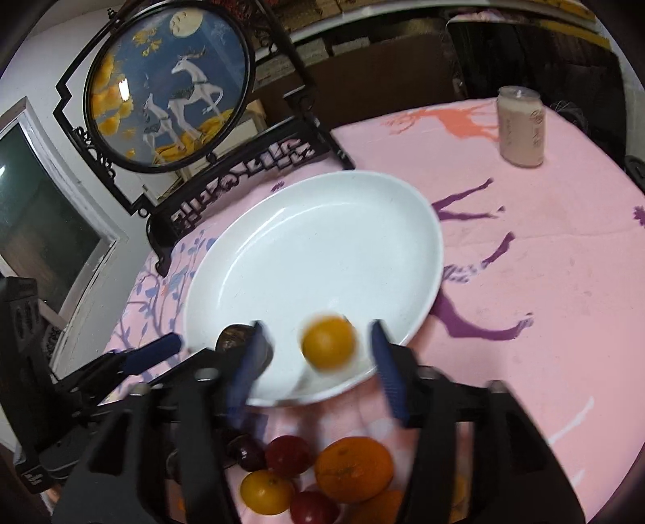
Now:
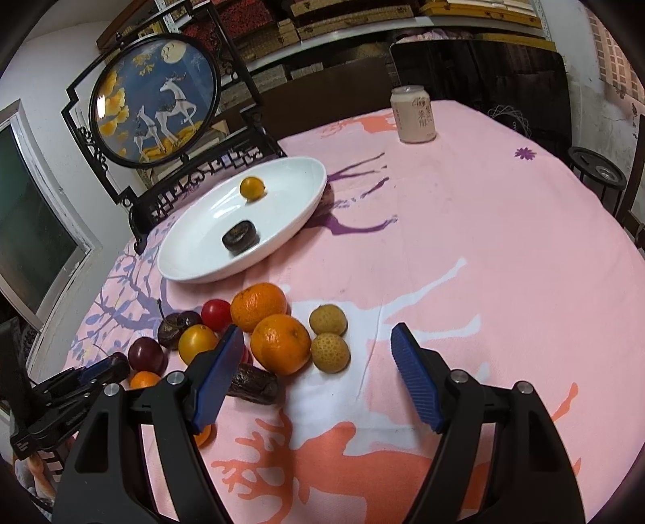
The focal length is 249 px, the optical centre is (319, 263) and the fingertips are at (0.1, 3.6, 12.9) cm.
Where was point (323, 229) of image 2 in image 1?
[434, 321]
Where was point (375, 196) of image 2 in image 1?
[501, 269]
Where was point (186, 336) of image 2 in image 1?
[250, 487]
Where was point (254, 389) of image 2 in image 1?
out of view
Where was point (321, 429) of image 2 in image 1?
out of view
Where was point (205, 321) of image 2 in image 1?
[271, 463]
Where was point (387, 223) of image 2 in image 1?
[521, 327]
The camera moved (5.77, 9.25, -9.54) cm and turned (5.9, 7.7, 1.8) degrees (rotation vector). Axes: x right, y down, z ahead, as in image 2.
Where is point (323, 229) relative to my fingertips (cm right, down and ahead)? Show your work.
In image 1: (434, 321)
Lens distortion: small
With the camera's turn undone = (434, 321) rotated by (-5.9, -7.7, -1.8) degrees = (400, 342)
Shift in y = 342 - 229 = 113 px
Pixels from centre = 342 - 263 = 79 px
Depth = (focal length * move down - pixels from centre * move ahead) / shift = (249 * 9.25 - 79 * (-9.54)) / 113 = (2303.25 - (-753.66)) / 113 = 3056.91 / 113 = 27.1 cm
Right of the camera = (x - centre x) * depth / focal length = (323 - 319) * 27.1 / 249 = 0.4 cm
Down from the camera = (y - centre y) * depth / focal length = (229 - 263) * 27.1 / 249 = -3.7 cm
Offset = (right, down, depth) - fingertips = (0.4, -3.7, 27.1) - (0.1, 3.6, 12.9) = (0.3, -7.3, 14.2) cm
Between the fingers? no
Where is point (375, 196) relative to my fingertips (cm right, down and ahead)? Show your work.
In image 1: (501, 269)
Lens distortion: noticeable, but triangulation still works here
With the camera's turn undone = (501, 269) rotated by (-5.9, -7.7, -1.8) degrees = (455, 288)
Shift in y = 288 - 196 = 92 px
Pixels from centre = 288 - 263 = 25 px
Depth = (focal length * move down - pixels from centre * move ahead) / shift = (249 * 9.25 - 25 * (-9.54)) / 92 = (2303.25 - (-238.5)) / 92 = 2541.75 / 92 = 27.6 cm
Right of the camera ~ 6.5 cm
Down from the camera ~ -7.8 cm
Offset = (right, down, depth) - fingertips = (6.5, -7.8, 27.6) - (0.1, 3.6, 12.9) = (6.4, -11.4, 14.7) cm
Between the fingers? no
